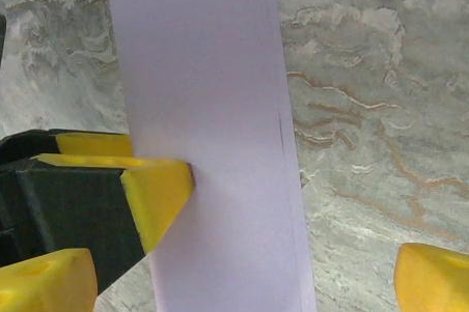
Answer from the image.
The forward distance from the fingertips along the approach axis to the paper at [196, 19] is 11.9 cm.
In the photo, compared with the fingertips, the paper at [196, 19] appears higher.
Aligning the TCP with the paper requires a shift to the left.
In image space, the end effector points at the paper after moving up.
